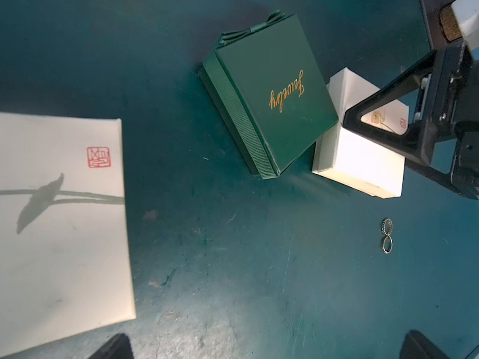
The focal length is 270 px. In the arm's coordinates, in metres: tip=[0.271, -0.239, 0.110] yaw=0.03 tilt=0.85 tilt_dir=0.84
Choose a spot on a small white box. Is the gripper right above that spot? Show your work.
Small white box: pixel (353, 161)
Going straight down, the gripper lands at: (171, 278)
Error right in the image ≈ 0.139 m
Error up in the image ≈ 0.077 m
Image right, in the arm's axes = (cos(yaw), sin(yaw)) = (cos(0.03), sin(0.03)) = (1.000, 0.030)
Image up, in the arm's axes = (-sin(yaw), cos(yaw)) = (-0.030, 1.000)
Move = error right × image right + error up × image up = 0.139 × (1.000, 0.030) + 0.077 × (-0.030, 1.000) = (0.137, 0.081) m
New position = tip + move = (0.271, -0.239) + (0.137, 0.081) = (0.408, -0.158) m
Length of the move = √(0.137² + 0.081²) = 0.159 m
Lined up (within 0.02 m)? 0.159 ≥ 0.02, so no
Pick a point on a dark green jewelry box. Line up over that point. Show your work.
Dark green jewelry box: pixel (261, 78)
Going straight down, the gripper lands at: (171, 278)
Error right in the image ≈ 0.042 m
Error up in the image ≈ 0.119 m
Image right, in the arm's axes = (cos(yaw), sin(yaw)) = (cos(0.03), sin(0.03)) = (1.000, 0.030)
Image up, in the arm's axes = (-sin(yaw), cos(yaw)) = (-0.030, 1.000)
Move = error right × image right + error up × image up = 0.042 × (1.000, 0.030) + 0.119 × (-0.030, 1.000) = (0.038, 0.120) m
New position = tip + move = (0.271, -0.239) + (0.038, 0.120) = (0.309, -0.119) m
Length of the move = √(0.038² + 0.120²) = 0.126 m
Lined up before the move (within 0.02 m)? 0.126 ≥ 0.02, so no
